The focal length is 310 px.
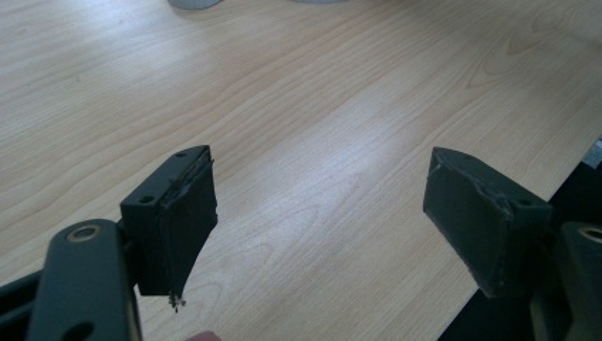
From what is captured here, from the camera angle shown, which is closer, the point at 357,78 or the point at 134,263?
the point at 134,263

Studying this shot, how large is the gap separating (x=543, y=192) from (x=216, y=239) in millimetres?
229

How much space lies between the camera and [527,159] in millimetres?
234

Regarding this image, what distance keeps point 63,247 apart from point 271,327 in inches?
4.98

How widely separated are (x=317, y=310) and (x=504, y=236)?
0.405ft

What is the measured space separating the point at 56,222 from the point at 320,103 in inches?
7.79

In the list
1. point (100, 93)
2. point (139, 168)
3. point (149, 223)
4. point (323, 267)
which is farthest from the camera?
point (100, 93)

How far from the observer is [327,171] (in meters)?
0.218

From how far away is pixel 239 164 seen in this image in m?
0.217

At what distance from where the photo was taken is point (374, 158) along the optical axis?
226 millimetres

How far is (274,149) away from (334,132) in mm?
48

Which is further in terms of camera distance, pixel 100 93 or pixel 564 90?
pixel 564 90

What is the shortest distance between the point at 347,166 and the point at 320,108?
5.7cm

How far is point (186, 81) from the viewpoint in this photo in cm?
25.4

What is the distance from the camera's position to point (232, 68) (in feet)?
0.870

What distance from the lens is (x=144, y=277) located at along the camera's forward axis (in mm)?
76

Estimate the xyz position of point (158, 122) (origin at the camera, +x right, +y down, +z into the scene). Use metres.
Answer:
(-0.108, -0.036, 0.231)

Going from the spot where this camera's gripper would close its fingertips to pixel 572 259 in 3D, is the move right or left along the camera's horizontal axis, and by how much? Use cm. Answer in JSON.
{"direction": "right", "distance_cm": 4.9}

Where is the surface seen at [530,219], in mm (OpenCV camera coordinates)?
(53, 11, 70)

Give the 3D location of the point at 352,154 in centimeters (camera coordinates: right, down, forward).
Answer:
(3.8, -1.2, 22.7)

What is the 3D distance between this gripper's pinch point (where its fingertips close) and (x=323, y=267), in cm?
9.9

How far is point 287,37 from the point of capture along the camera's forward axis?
0.291 metres

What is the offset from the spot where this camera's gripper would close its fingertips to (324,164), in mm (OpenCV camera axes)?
(12, 0, 114)

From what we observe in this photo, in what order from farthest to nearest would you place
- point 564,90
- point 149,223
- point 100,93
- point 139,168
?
1. point 564,90
2. point 100,93
3. point 139,168
4. point 149,223

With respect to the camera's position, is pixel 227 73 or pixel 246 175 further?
pixel 227 73

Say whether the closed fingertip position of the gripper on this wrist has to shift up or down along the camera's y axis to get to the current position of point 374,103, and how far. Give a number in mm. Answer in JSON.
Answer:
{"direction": "up", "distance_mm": 51}

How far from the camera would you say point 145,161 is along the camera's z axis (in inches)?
8.41
